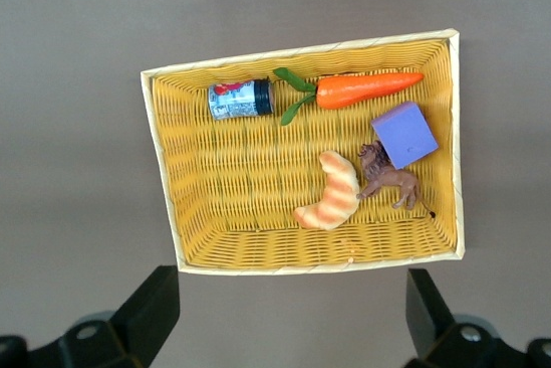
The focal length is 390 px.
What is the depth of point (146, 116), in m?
0.563
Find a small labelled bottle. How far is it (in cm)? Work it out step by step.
Location: (238, 100)
Edges: (208, 102), (270, 96)
Span in pixels = sqrt((270 - 208)^2 + (102 - 96)^2) = 62 px
Real span: about 8.1 cm
Depth = focal length * real span / span in pixels = 390 * 8.1 / 62 = 51.0 cm
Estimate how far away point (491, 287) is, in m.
0.573
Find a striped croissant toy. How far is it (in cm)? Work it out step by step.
Location: (331, 194)
Edges: (317, 228), (348, 161)
Span in pixels = sqrt((348 - 317)^2 + (228 - 161)^2) = 74 px
Real span: about 10.5 cm
Depth = focal length * real span / span in pixels = 390 * 10.5 / 74 = 55.3 cm
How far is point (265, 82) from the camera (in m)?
0.502
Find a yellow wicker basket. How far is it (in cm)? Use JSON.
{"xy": [200, 194], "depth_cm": 56.9}
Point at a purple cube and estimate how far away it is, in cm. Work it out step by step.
Location: (404, 135)
Edges: (392, 110), (418, 159)
Span in pixels = sqrt((418 - 392)^2 + (159 - 110)^2) = 55 px
Real span: about 7.0 cm
Depth = focal length * real span / span in pixels = 390 * 7.0 / 55 = 49.6 cm
